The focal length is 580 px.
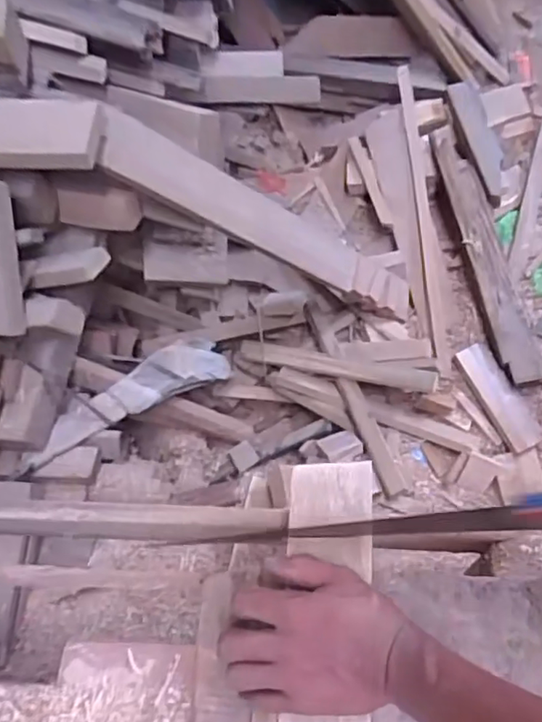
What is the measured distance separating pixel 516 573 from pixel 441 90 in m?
1.446

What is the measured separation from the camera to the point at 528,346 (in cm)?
120.8

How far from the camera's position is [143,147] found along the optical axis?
3.125 feet

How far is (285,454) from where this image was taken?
1.185 meters

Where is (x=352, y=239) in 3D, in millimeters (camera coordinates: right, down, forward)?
(216, -270, 1443)

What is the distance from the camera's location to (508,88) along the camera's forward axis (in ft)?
5.403

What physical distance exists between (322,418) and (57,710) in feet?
2.479

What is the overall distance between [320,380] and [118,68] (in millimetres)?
601

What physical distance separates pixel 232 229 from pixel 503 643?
0.787 meters

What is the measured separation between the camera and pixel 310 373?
1.207m

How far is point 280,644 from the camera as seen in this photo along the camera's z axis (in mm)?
406

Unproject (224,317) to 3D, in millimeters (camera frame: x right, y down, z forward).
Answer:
(-84, -75, 1378)

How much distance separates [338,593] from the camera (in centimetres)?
42.0

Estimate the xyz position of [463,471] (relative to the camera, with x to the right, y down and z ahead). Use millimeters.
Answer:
(393, 232, 1079)

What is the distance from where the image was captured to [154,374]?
111.6 cm

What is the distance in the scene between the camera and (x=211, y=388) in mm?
1260
